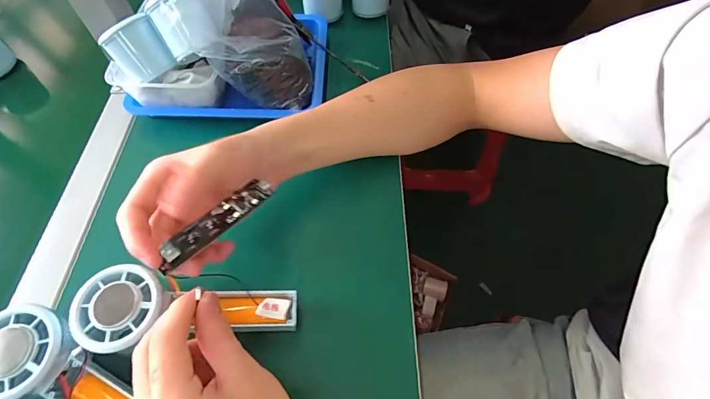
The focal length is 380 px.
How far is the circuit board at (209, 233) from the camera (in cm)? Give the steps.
Edges: (158, 269), (271, 187)
Physical size ≈ 9.6 cm
Size in the image = √((271 - 158)² + (269 - 187)²) = 140 px
Depth = focal length · physical size / size in the image = 380 · 9.6 / 140 = 26.1 cm
